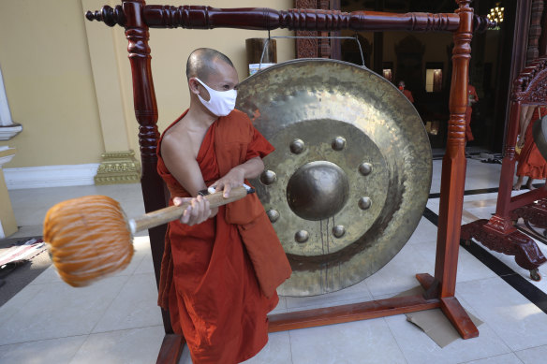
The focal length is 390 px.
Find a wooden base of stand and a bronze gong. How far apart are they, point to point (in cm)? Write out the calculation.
Wooden base of stand: pixel (350, 315), depth ≈ 214.5 cm
Bronze gong: pixel (337, 169), depth ≈ 195.3 cm
Offset in the image plane ≈ 79.8 cm
Depth offset = 214.5 − 195.3 = 19.2 cm
Distance = √(offset in the image plane² + depth offset²) = √(79.8² + 19.2²) = 82.1 cm
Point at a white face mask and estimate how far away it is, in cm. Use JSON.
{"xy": [218, 100], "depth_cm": 139.4}
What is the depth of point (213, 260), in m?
1.464
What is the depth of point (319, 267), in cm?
208.5
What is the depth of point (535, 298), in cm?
231.5
